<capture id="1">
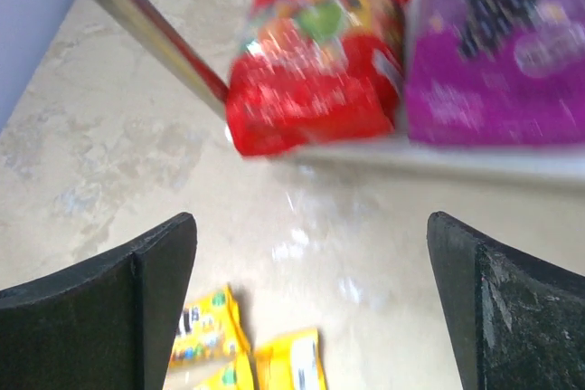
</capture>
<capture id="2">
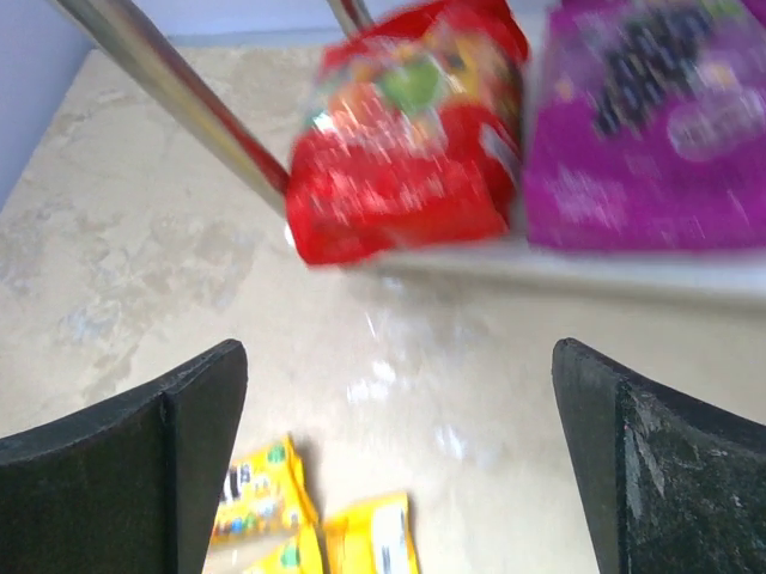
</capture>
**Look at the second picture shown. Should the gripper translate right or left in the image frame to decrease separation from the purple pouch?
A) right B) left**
A

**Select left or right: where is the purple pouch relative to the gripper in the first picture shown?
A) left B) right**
B

